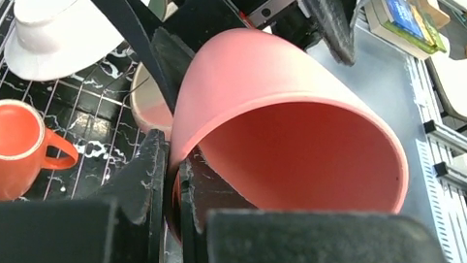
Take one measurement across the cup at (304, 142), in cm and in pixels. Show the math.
Real size ≈ 9.6 cm
Opposite edges: (185, 76), (404, 197)
Size in pixels = √((404 − 185)² + (197 − 76)²) = 250 px
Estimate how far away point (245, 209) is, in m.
0.080
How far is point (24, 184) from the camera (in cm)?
37.3
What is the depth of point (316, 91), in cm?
10.7
